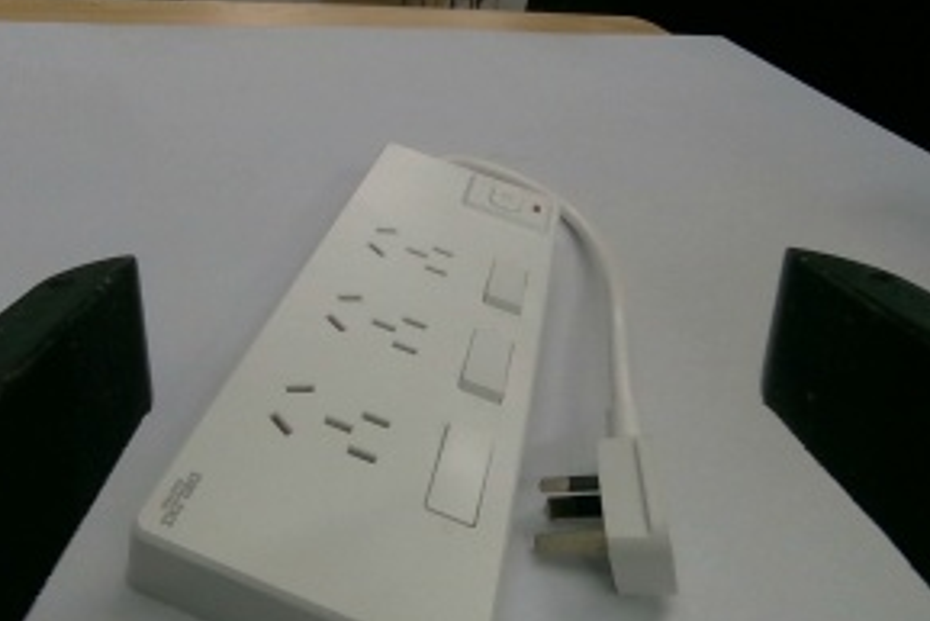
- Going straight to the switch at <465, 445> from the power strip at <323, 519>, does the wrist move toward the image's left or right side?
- Right
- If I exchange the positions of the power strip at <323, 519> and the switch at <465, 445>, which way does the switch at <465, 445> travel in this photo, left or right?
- Left
